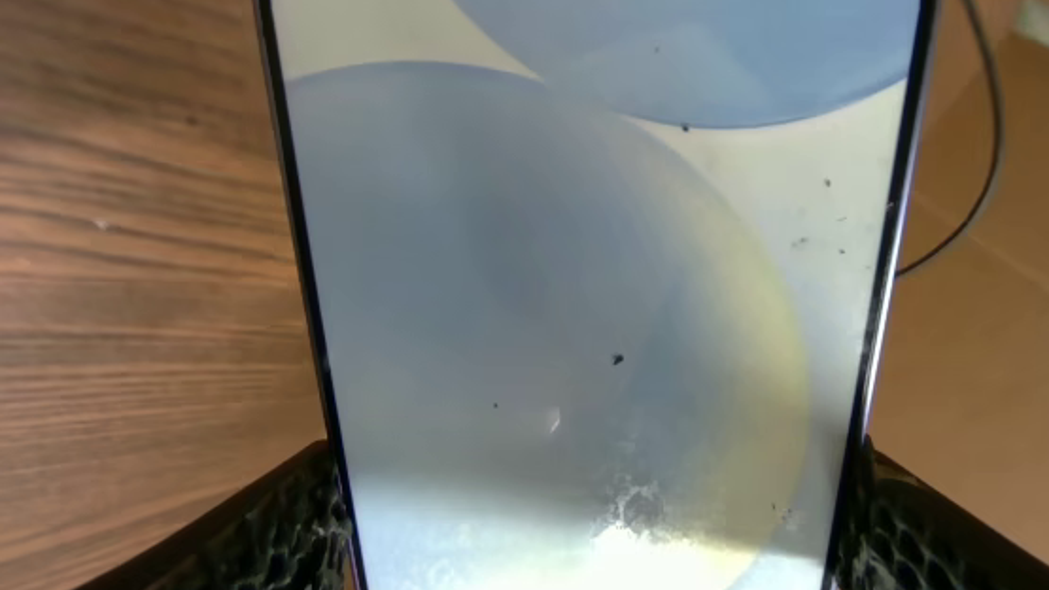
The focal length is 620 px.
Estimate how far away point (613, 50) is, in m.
0.067
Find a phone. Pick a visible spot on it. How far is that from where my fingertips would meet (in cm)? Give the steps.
Where the fingertips would meet: at (600, 477), depth ≈ 9.5 cm
Phone: at (598, 104), depth ≈ 6.9 cm
Forward = object depth - fingertip depth = 6.9 - 9.5 = -2.6 cm
Right of the fingertips ≈ 0.0 cm
Down from the fingertips ≈ -5.1 cm
Distance = √(forward² + right² + down²) = √((-2.6)² + 0.0² + (-5.1)²) = 5.7 cm
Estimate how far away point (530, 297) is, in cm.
7.7
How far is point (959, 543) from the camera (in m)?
0.065
